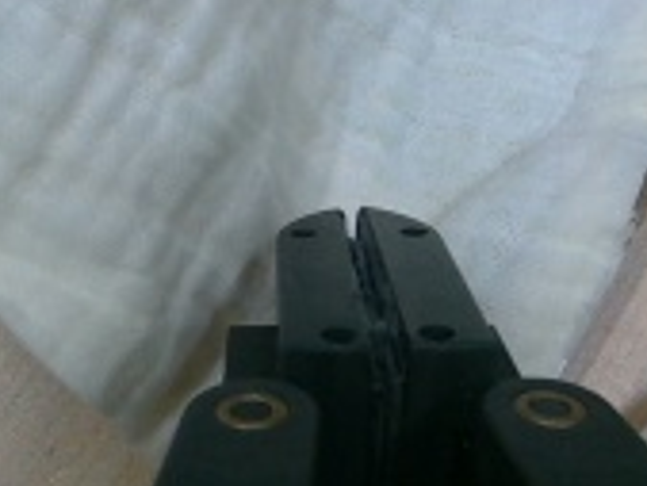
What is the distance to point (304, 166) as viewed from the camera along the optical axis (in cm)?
11.2

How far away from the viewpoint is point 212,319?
102 millimetres

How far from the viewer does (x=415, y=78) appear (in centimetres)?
11.4

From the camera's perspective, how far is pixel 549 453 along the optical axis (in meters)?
0.07

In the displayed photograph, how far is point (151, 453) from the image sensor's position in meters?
0.10

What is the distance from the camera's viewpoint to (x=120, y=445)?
0.10 meters

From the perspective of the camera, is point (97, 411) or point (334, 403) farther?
point (97, 411)

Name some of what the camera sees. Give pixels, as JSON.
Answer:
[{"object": "cloth", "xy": [285, 24]}]

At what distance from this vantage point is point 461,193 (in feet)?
0.36

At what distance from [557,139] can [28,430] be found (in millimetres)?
83

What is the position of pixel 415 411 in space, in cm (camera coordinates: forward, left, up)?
(8.0, -0.9, -1.6)

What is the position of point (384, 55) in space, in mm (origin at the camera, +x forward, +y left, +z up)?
(115, -8, 25)

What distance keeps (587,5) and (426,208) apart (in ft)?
0.15

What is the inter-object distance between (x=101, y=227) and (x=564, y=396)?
6.2 cm

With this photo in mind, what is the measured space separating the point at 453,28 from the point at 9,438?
8.3 centimetres

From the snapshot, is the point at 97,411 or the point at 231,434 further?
the point at 97,411

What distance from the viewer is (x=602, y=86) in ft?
0.41
